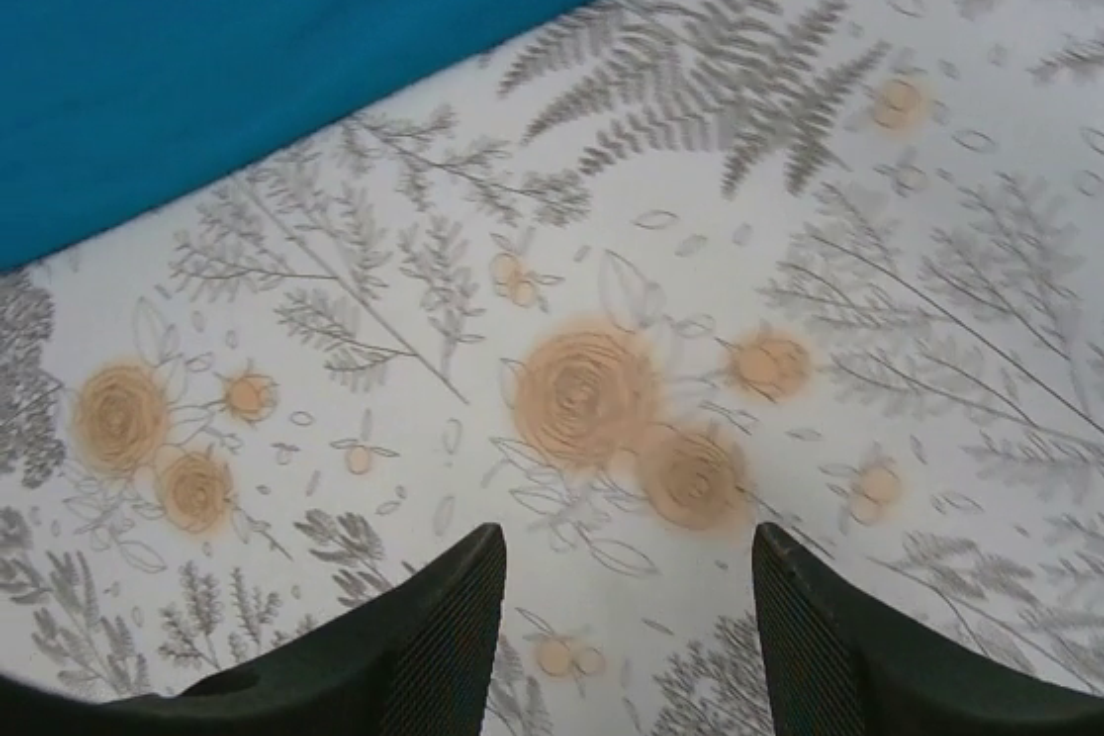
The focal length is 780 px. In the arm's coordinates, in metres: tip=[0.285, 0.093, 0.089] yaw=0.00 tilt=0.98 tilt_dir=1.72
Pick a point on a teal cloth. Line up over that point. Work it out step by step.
Teal cloth: pixel (155, 76)
Where the gripper would land: (689, 532)
Error right in the image ~ -0.190 m
Error up in the image ~ 0.160 m
Image right, in the arm's axes = (cos(yaw), sin(yaw)) = (cos(0.00), sin(0.00)) = (1.000, 0.000)
Image up, in the arm's axes = (-sin(yaw), cos(yaw)) = (0.000, 1.000)
Move = error right * image right + error up * image up = -0.190 * (1.000, 0.000) + 0.160 * (0.000, 1.000) = (-0.190, 0.160) m
New position = tip + move = (0.285, 0.093) + (-0.190, 0.160) = (0.095, 0.253) m
Distance to move = sqrt((-0.190)**2 + 0.160**2) = 0.248 m
Lined up before the move (within 0.02 m)? 0.248 >= 0.02, so no
